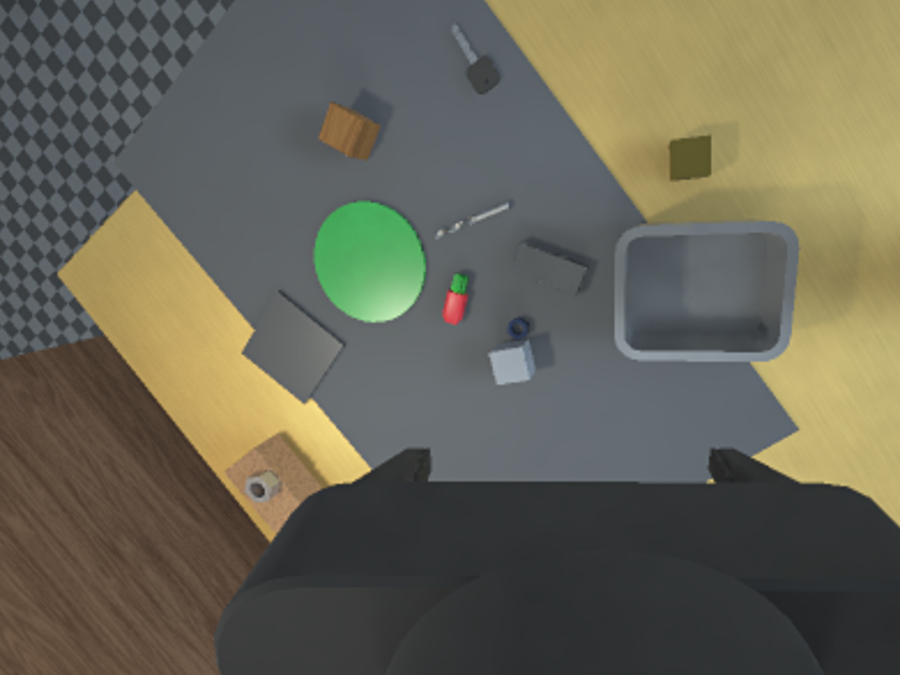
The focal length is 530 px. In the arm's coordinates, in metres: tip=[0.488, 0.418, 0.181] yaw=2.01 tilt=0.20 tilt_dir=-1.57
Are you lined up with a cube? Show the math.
Cube: pixel (689, 157)
Spot straight below the gripper: (611, 304)
Gap right in the image ≈ 0.051 m
Gap up in the image ≈ 0.108 m
Image right, in the arm's axes = (cos(yaw), sin(yaw)) = (cos(2.01), sin(2.01)) = (-0.425, 0.905)
Image up, in the arm's axes = (-sin(yaw), cos(yaw)) = (-0.905, -0.425)
Move = gap right · image right + gap up · image up = 0.051 · (-0.425, 0.905) + 0.108 · (-0.905, -0.425) = (-0.119, 0.000) m
Goal = tip + move = (0.488, 0.418) + (-0.119, 0.000) = (0.369, 0.418) m
Length of the move = √((-0.119)² + 0.000²) = 0.119 m
Lined up (within 0.02 m)? 0.119 ≥ 0.02, so no
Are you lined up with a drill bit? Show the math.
Drill bit: pixel (475, 217)
Spot straight below the gripper: (611, 304)
Gap right in the image ≈ -0.110 m
Gap up in the image ≈ 0.068 m
Image right, in the arm's axes = (cos(yaw), sin(yaw)) = (cos(2.01), sin(2.01)) = (-0.425, 0.905)
Image up, in the arm's axes = (-sin(yaw), cos(yaw)) = (-0.905, -0.425)
Move = gap right · image right + gap up · image up = -0.110 · (-0.425, 0.905) + 0.068 · (-0.905, -0.425) = (-0.015, -0.128) m
Goal = tip + move = (0.488, 0.418) + (-0.015, -0.128) = (0.473, 0.290) m
Length of the move = √((-0.015)² + (-0.128)²) = 0.129 m
Lined up (within 0.02 m)? 0.129 ≥ 0.02, so no
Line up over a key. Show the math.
Key: pixel (477, 67)
Spot straight below the gripper: (611, 304)
Gap right in the image ≈ -0.105 m
Gap up in the image ≈ 0.178 m
Image right, in the arm's axes = (cos(yaw), sin(yaw)) = (cos(2.01), sin(2.01)) = (-0.425, 0.905)
Image up, in the arm's axes = (-sin(yaw), cos(yaw)) = (-0.905, -0.425)
Move = gap right · image right + gap up · image up = -0.105 · (-0.425, 0.905) + 0.178 · (-0.905, -0.425) = (-0.116, -0.171) m
Goal = tip + move = (0.488, 0.418) + (-0.116, -0.171) = (0.372, 0.247) m
Length of the move = √((-0.116)² + (-0.171)²) = 0.207 m
Lined up already (within 0.02 m)? 0.207 ≥ 0.02, so no
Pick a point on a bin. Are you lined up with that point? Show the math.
Bin: pixel (705, 291)
Spot straight below the gripper: (611, 304)
Gap right in the image ≈ 0.071 m
Gap up in the image ≈ 0.013 m
Image right, in the arm's axes = (cos(yaw), sin(yaw)) = (cos(2.01), sin(2.01)) = (-0.425, 0.905)
Image up, in the arm's axes = (-sin(yaw), cos(yaw)) = (-0.905, -0.425)
Move = gap right · image right + gap up · image up = 0.071 · (-0.425, 0.905) + 0.013 · (-0.905, -0.425) = (-0.042, 0.059) m
Goal = tip + move = (0.488, 0.418) + (-0.042, 0.059) = (0.446, 0.477) m
Length of the move = √((-0.042)² + 0.059²) = 0.072 m
Lined up (within 0.02 m)? 0.072 ≥ 0.02, so no
